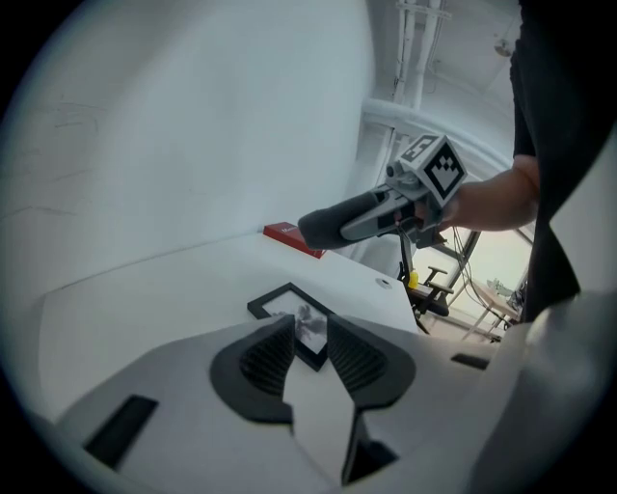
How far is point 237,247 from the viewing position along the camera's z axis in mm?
411

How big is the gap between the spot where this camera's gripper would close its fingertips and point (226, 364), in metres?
0.076

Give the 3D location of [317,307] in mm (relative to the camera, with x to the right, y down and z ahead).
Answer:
(14, 121, 275)

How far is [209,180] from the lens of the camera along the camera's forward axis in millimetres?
311

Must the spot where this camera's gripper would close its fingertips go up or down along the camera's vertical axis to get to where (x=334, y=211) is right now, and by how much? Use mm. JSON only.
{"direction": "up", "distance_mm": 103}

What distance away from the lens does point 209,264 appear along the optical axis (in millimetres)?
299

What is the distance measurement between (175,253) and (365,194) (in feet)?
1.420

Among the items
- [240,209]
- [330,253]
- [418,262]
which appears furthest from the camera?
[418,262]

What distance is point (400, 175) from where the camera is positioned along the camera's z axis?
17.9 centimetres

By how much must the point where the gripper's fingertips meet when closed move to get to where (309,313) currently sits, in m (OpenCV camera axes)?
(-0.009, 0.074, 0.152)

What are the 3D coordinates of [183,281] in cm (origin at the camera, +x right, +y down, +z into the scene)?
(-24.8, 6.9, 22.7)

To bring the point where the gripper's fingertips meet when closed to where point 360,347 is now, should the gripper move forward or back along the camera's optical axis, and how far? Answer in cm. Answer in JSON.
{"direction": "back", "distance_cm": 3.5}

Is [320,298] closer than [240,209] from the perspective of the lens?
Yes

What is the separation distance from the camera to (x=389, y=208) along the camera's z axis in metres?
0.169

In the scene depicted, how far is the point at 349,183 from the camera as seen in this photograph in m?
1.746

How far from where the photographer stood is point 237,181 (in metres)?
0.392

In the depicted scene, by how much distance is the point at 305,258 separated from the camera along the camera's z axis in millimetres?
491

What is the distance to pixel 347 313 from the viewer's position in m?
0.299

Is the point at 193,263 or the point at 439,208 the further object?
the point at 193,263

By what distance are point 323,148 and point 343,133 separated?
38.4 centimetres

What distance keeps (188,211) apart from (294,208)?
544mm

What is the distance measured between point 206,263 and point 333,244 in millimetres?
292

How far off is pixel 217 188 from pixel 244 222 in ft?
0.536

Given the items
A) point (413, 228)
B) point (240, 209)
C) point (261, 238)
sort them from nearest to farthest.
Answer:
point (413, 228) < point (240, 209) < point (261, 238)

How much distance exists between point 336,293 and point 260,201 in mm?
421

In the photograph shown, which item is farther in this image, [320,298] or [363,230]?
[320,298]

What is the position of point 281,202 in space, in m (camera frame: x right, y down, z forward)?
(-0.134, -0.202, 0.639)
